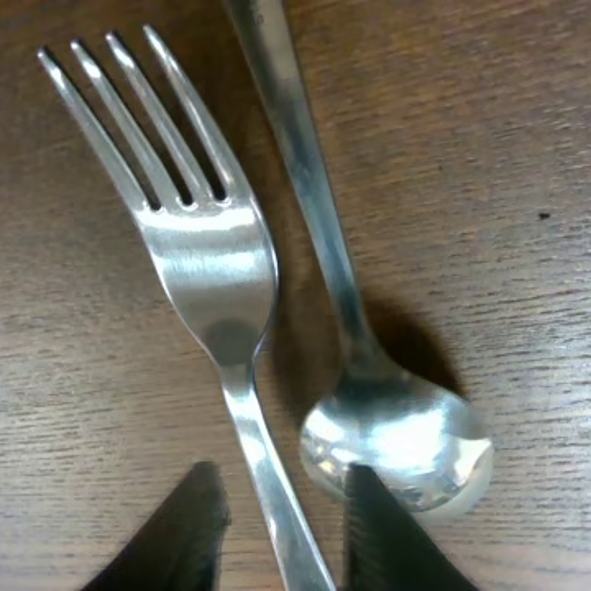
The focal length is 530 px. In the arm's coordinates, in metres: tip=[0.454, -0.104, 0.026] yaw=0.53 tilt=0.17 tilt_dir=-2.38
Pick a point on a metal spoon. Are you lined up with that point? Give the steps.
Metal spoon: pixel (394, 424)
Where the gripper would land: (303, 378)
Gap right in the picture ≈ 0.021 m
Gap up in the picture ≈ -0.003 m
Picture right, in the arm's axes = (cos(yaw), sin(yaw)) = (cos(0.53), sin(0.53)) = (0.863, 0.506)
Picture up, in the arm's axes = (-sin(yaw), cos(yaw)) = (-0.506, 0.863)
Move = gap right × picture right + gap up × picture up = 0.021 × (0.863, 0.506) + (-0.003) × (-0.506, 0.863) = (0.020, 0.008) m
New position = tip + move = (0.454, -0.104) + (0.020, 0.008) = (0.474, -0.096) m
Distance to move = √(0.020² + 0.008²) = 0.022 m
Lined up (within 0.02 m)? 0.022 ≥ 0.02, so no
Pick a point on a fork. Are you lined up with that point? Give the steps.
Fork: pixel (206, 232)
Where the gripper would land: (303, 378)
Gap right in the picture ≈ -0.018 m
Gap up in the picture ≈ 0.038 m
Picture right, in the arm's axes = (cos(yaw), sin(yaw)) = (cos(0.53), sin(0.53)) = (0.863, 0.506)
Picture up, in the arm's axes = (-sin(yaw), cos(yaw)) = (-0.506, 0.863)
Move = gap right × picture right + gap up × picture up = -0.018 × (0.863, 0.506) + 0.038 × (-0.506, 0.863) = (-0.035, 0.024) m
New position = tip + move = (0.454, -0.104) + (-0.035, 0.024) = (0.419, -0.080) m
Distance to move = √((-0.035)² + 0.024²) = 0.042 m
Lined up (within 0.02 m)? 0.042 ≥ 0.02, so no
